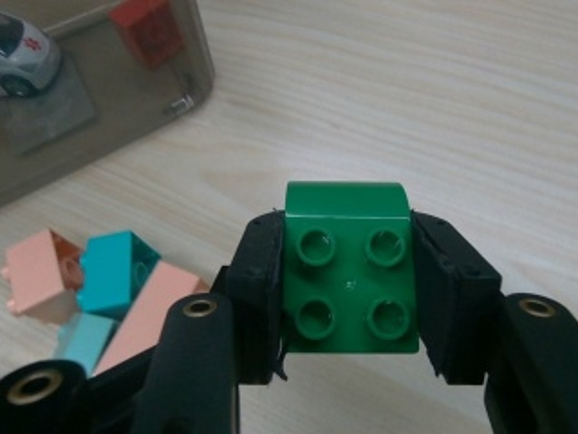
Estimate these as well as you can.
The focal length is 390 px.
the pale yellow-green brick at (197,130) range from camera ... no pale yellow-green brick in view
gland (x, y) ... no gland in this image
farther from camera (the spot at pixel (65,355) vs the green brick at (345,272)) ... the spot at pixel (65,355)
